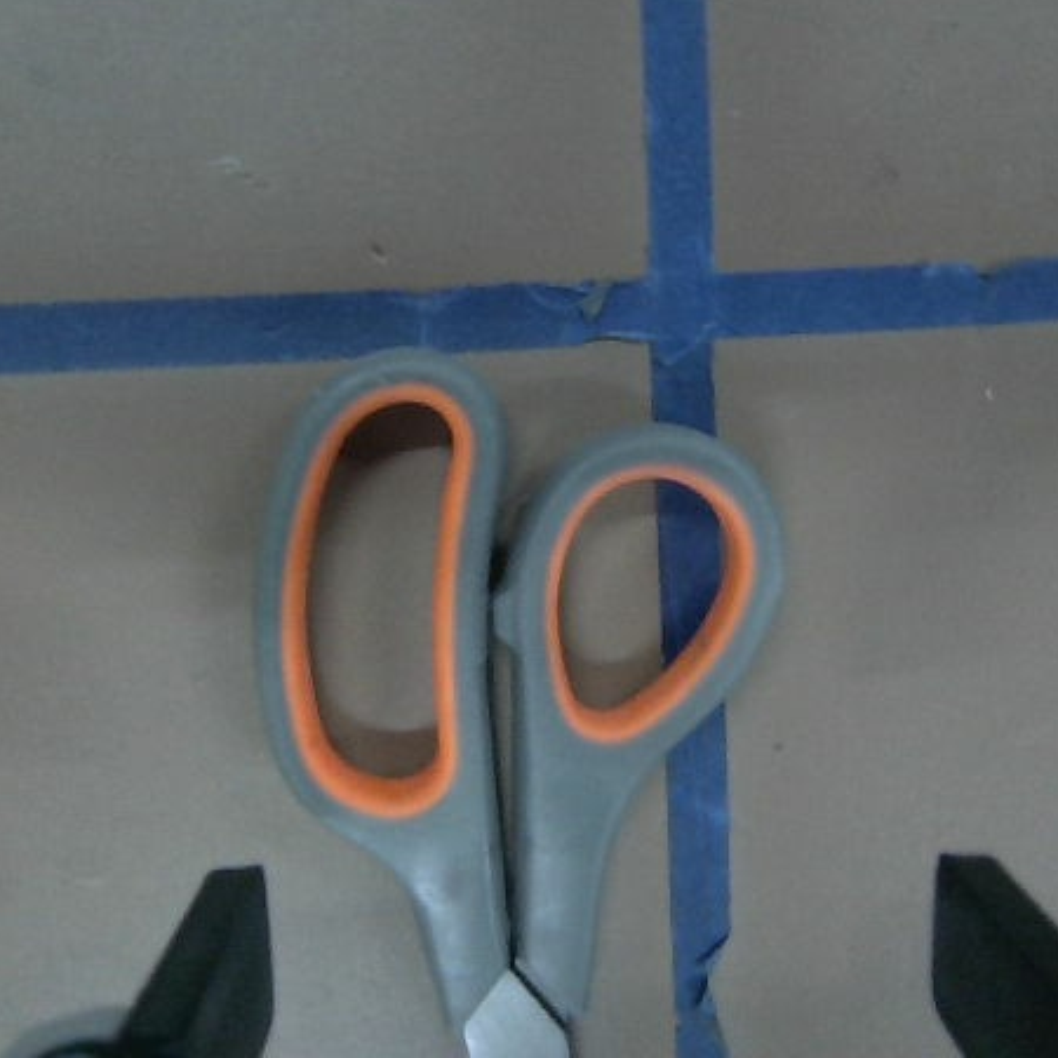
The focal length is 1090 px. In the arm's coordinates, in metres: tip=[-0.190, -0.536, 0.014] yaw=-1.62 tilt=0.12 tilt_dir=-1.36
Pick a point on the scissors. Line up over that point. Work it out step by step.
Scissors: at (511, 965)
Going straight down, the gripper lands at: (583, 864)
Offset right in the picture ≈ -0.011 m
Offset up in the picture ≈ -0.018 m
Picture right, in the arm's axes = (cos(yaw), sin(yaw)) = (cos(-1.62), sin(-1.62)) = (-0.049, -0.999)
Picture up, in the arm's axes = (-sin(yaw), cos(yaw)) = (0.999, -0.049)
Move = offset right · picture right + offset up · picture up = -0.011 · (-0.049, -0.999) + (-0.018) · (0.999, -0.049) = (-0.017, 0.012) m
Target = tip + move = (-0.190, -0.536) + (-0.017, 0.012) = (-0.207, -0.524) m
Length of the move = √((-0.017)² + 0.012²) = 0.021 m
Lined up already (within 0.02 m)? 0.021 ≥ 0.02, so no
